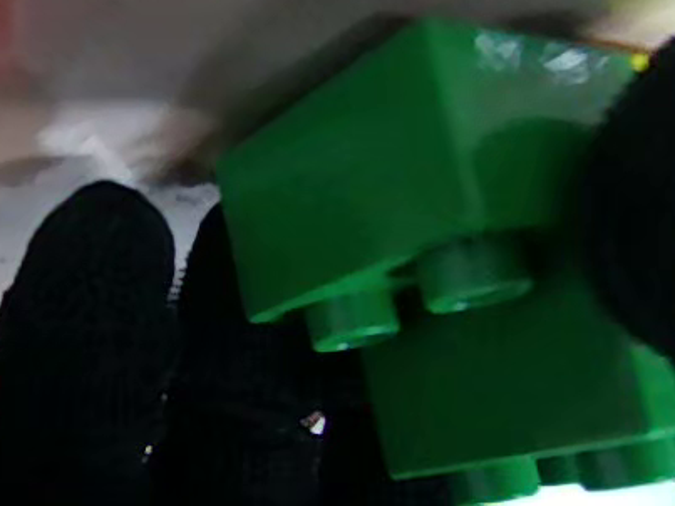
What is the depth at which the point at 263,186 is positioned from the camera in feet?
0.319

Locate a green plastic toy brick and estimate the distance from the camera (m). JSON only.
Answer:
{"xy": [456, 170], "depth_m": 0.083}

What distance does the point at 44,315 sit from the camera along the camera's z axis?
0.087m

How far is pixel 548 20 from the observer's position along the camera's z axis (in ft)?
0.319

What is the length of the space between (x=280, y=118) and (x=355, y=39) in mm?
12

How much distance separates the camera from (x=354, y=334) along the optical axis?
9.3 cm

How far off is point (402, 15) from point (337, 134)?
1.2 cm

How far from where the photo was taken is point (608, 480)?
0.096 m

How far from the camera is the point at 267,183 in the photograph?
9.7 centimetres

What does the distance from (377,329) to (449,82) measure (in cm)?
2.4

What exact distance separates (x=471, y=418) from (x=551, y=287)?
0.016 m

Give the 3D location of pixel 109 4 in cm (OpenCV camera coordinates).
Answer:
(-1.8, -2.0, 7.2)

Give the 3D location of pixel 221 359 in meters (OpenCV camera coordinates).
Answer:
(-0.013, 0.012, 0.105)

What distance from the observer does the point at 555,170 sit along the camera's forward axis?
3.53 inches

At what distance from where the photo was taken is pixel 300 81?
3.65 inches
